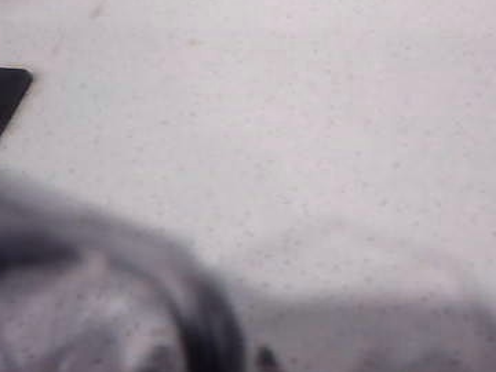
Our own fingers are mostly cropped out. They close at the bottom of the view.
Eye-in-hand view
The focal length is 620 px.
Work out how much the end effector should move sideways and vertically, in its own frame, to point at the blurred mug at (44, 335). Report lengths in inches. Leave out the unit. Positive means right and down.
[-1.9, 1.8]
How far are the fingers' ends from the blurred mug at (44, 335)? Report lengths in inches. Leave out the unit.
3.0
